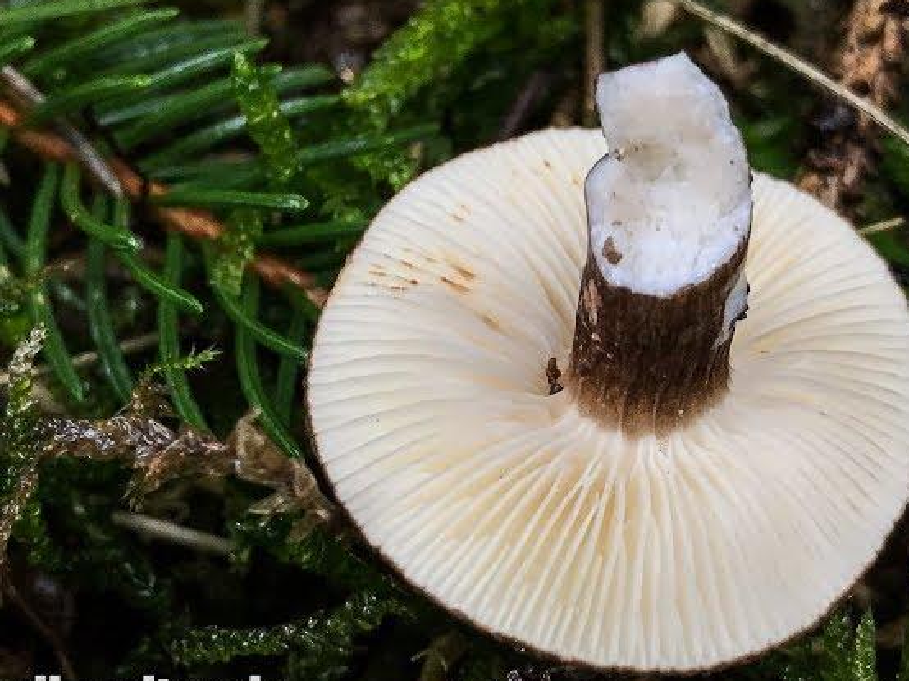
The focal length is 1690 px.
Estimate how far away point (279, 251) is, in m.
0.163
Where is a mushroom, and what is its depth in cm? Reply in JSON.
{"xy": [622, 389], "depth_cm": 13.6}
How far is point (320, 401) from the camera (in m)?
0.133
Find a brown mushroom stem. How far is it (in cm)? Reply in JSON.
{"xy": [662, 251], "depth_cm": 12.6}
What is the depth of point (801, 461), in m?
0.134
